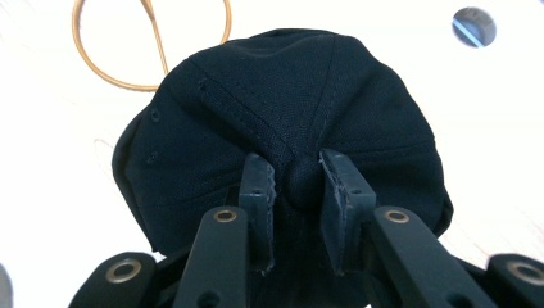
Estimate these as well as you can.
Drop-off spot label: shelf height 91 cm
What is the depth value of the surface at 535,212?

26.6 cm.

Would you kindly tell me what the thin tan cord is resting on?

The thin tan cord is resting on the white surface.

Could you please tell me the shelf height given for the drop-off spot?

The shelf height given for the drop-off spot is 91 cm.

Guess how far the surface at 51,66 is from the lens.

27.4 cm.

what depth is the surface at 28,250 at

23.9 cm.

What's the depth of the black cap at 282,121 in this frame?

10.4 cm.

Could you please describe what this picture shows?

A dark cap lies on a white surface between the two fingers of a gripper, with a loop of thin tan cord and a round hole visible near the top.

